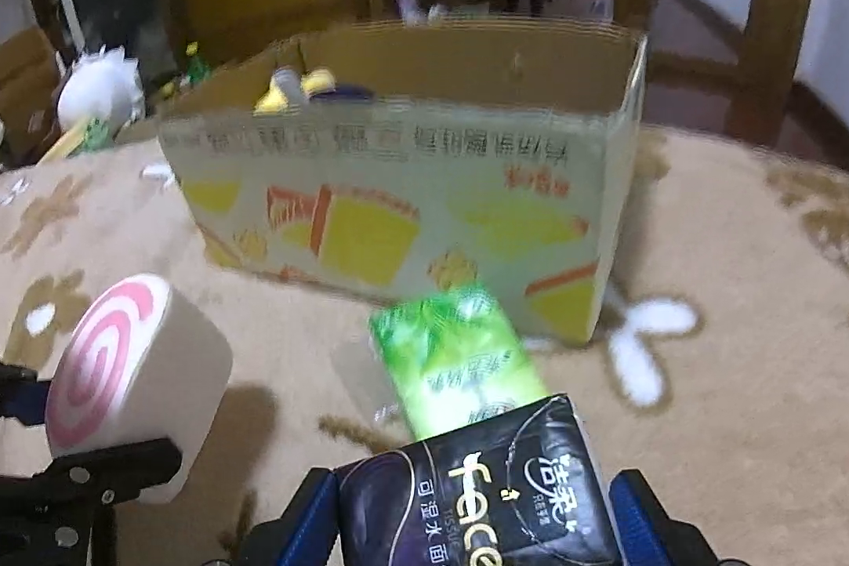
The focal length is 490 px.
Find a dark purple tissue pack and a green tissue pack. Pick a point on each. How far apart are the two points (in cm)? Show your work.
Dark purple tissue pack: at (487, 519), depth ≈ 10.0 cm
Green tissue pack: at (458, 364), depth ≈ 18.0 cm
Gap in the image plane ≈ 3.3 cm
Depth gap = 18.0 - 10.0 = 8.0 cm
Distance = sqrt(gap in the image plane^2 + depth gap^2) = sqrt(3.3^2 + 8.0^2) = 8.7 cm
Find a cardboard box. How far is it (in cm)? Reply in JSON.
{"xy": [487, 158], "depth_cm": 16.0}
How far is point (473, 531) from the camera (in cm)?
9.9
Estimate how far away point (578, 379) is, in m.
0.21
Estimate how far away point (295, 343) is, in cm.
23.9
